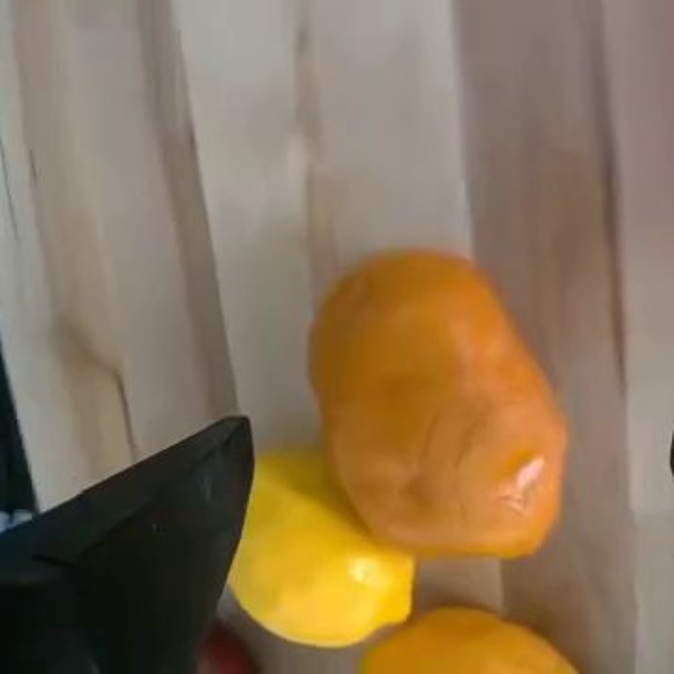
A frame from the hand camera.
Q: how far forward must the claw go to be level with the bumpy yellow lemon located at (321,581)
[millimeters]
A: Roughly 38 mm.
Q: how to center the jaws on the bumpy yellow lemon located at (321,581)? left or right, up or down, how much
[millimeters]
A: Go 38 mm left and 67 mm down.
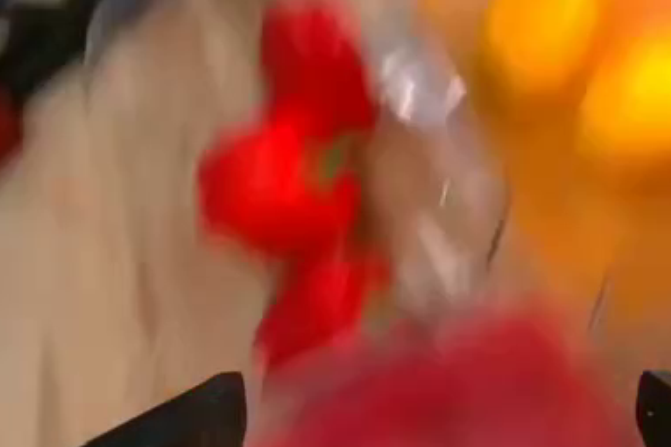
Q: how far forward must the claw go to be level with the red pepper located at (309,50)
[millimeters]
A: Roughly 218 mm.
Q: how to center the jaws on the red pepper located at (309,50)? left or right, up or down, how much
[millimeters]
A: Go 57 mm left and 72 mm up.
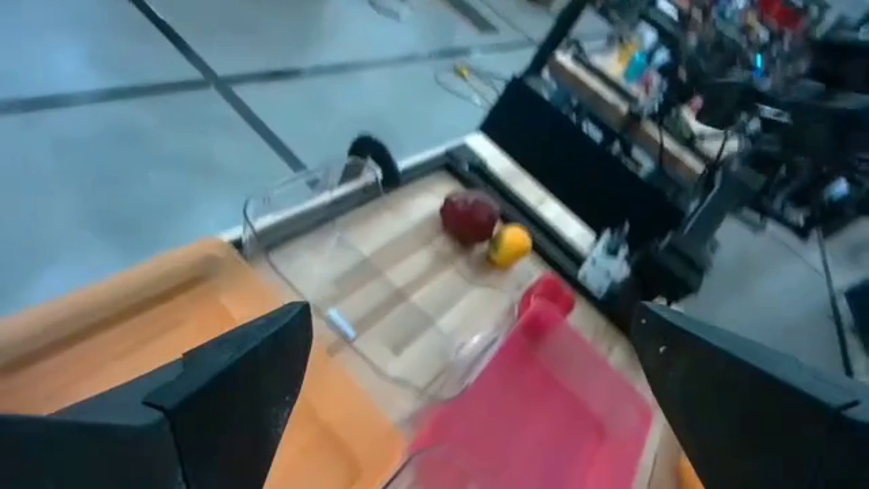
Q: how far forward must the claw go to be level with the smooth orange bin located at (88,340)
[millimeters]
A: Roughly 206 mm.
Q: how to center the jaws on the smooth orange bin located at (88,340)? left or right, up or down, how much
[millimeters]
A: Go 291 mm left and 134 mm down.
